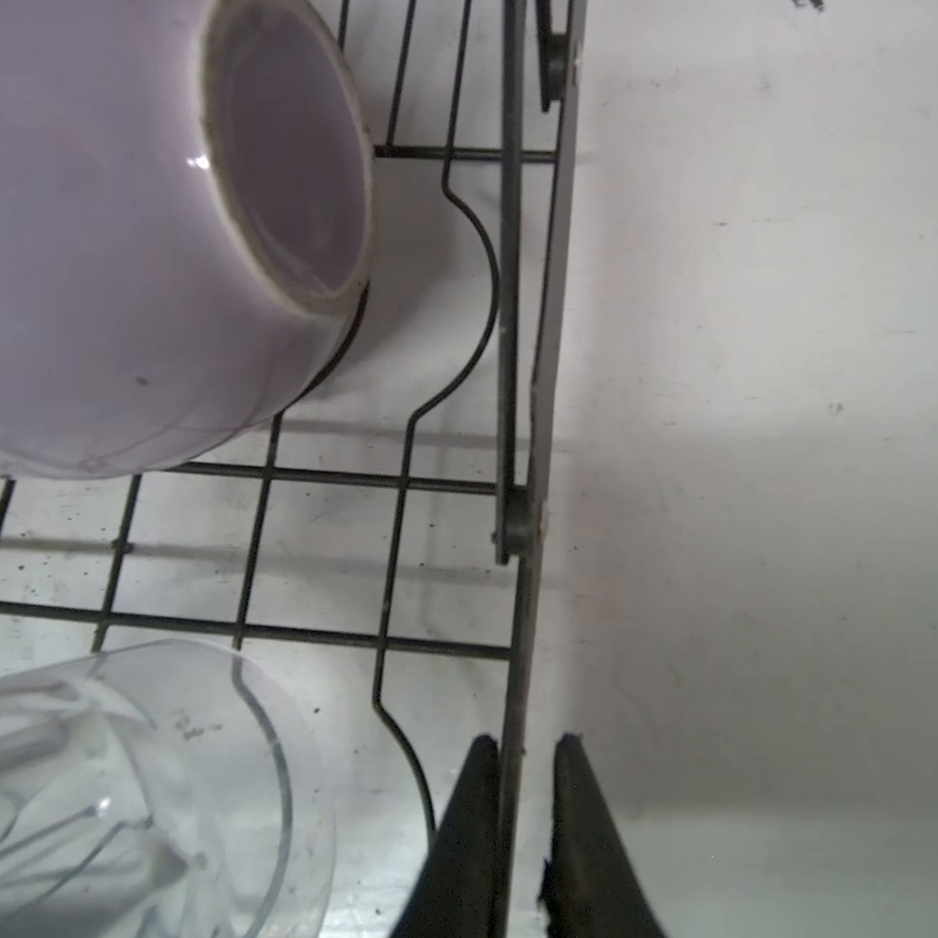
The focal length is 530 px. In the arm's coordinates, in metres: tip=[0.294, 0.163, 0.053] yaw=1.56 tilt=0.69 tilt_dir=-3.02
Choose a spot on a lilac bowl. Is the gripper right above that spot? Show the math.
Lilac bowl: at (80, 184)
Going straight down, the gripper lands at: (542, 704)
Offset right in the picture ≈ -0.051 m
Offset up in the picture ≈ 0.075 m
Picture right, in the arm's axes = (cos(yaw), sin(yaw)) = (cos(1.56), sin(1.56)) = (0.011, 1.000)
Picture up, in the arm's axes = (-sin(yaw), cos(yaw)) = (-1.000, 0.011)
Move = offset right × picture right + offset up × picture up = -0.051 × (0.011, 1.000) + 0.075 × (-1.000, 0.011) = (-0.076, -0.050) m
Target = tip + move = (0.294, 0.163) + (-0.076, -0.050) = (0.218, 0.113) m
Distance to move = √((-0.076)² + (-0.050)²) = 0.091 m
Lined up (within 0.02 m)? 0.091 ≥ 0.02, so no
